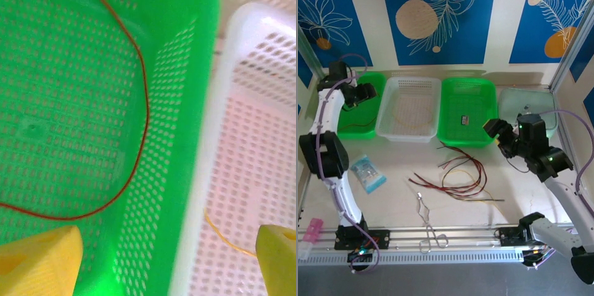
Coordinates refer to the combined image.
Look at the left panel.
Compared with the jaws, the white basket at column 263, row 154 is off to the right.
Along where the gripper points, the separation between its tips and the white basket at column 263, row 154 is 0.213 m.
